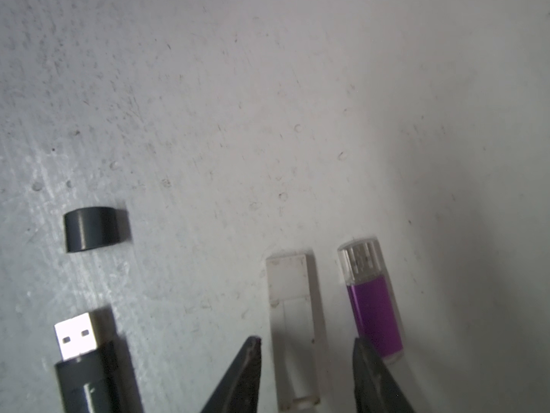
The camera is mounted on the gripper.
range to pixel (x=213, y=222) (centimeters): 11.7
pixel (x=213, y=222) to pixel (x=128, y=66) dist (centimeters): 7.5
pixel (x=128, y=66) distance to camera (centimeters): 12.3
